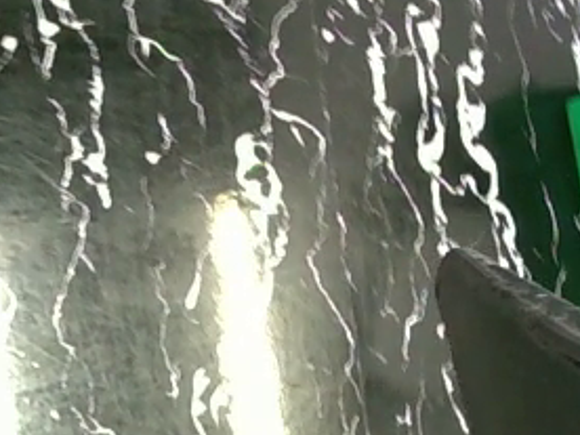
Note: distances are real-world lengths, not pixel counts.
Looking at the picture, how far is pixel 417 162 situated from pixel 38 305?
0.818 feet

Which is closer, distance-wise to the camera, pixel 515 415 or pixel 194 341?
pixel 515 415

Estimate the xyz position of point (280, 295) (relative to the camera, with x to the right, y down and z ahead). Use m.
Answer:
(-0.006, 0.042, 0.453)

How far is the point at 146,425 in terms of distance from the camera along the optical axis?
1.334 feet

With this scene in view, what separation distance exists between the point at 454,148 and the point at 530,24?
0.120 metres

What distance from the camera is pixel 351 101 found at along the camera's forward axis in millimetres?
487

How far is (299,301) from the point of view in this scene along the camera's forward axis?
0.460 m

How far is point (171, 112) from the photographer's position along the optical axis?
42.1 cm

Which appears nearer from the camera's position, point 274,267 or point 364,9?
point 274,267

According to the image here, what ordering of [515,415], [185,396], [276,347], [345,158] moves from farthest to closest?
[345,158] > [276,347] > [185,396] > [515,415]

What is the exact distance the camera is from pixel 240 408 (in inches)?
17.21

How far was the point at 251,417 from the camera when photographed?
44.0cm

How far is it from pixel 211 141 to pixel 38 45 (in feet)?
0.338

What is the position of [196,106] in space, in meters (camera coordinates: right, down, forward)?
(-0.050, -0.059, 0.429)

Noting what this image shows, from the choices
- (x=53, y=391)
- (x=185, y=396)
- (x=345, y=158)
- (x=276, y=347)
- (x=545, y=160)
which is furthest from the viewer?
(x=545, y=160)

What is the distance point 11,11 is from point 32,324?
0.487 ft

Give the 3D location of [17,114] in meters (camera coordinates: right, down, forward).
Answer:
(-0.129, -0.049, 0.376)

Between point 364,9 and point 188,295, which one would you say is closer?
point 188,295

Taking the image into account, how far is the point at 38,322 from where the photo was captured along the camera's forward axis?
0.378 m

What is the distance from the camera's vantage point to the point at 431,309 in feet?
1.689

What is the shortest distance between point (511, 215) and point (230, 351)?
8.97 inches

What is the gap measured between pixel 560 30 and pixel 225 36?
0.278 meters

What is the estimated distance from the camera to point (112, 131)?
402mm
